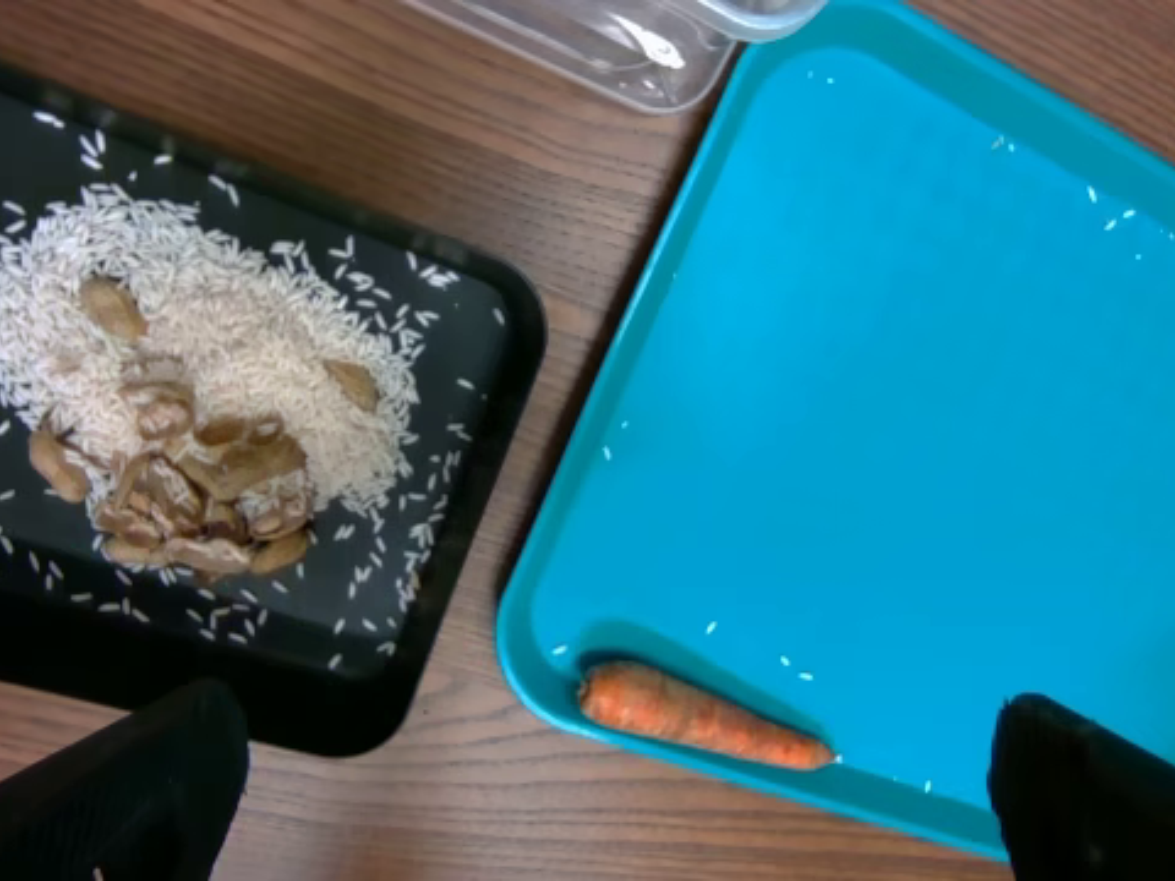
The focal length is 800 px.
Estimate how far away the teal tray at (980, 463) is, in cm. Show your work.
True size: about 30.5 cm
Edge pixels: (855, 815), (1152, 155)
Apparent size = sqrt((1152 - 855)^2 + (815 - 155)^2) = 724 px
Depth = focal length * true size / apparent size = 800 * 30.5 / 724 = 33.7 cm
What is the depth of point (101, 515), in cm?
28.2
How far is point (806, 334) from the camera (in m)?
0.314
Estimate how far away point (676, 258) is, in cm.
29.5
